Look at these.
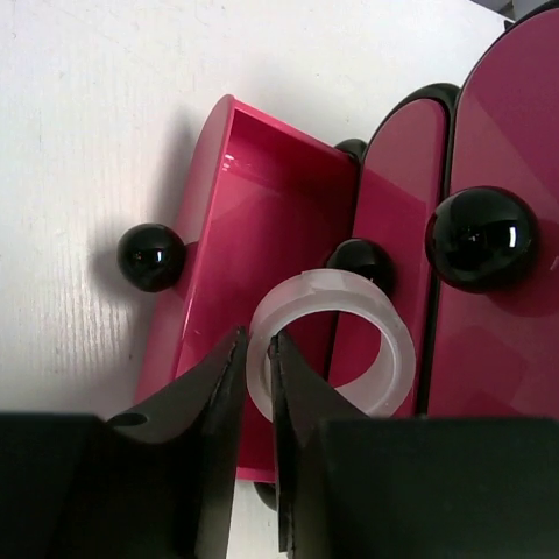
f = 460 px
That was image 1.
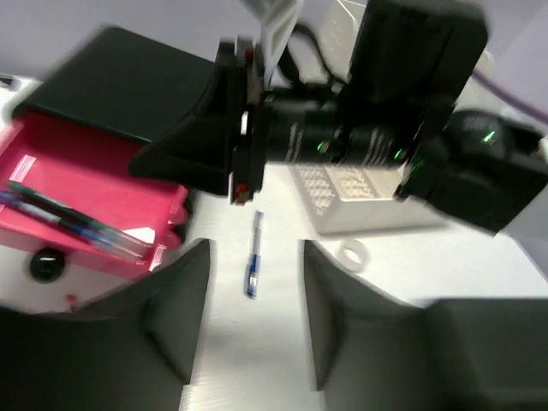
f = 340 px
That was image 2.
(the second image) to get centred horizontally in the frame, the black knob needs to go right.
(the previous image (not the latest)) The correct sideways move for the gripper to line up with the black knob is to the right.
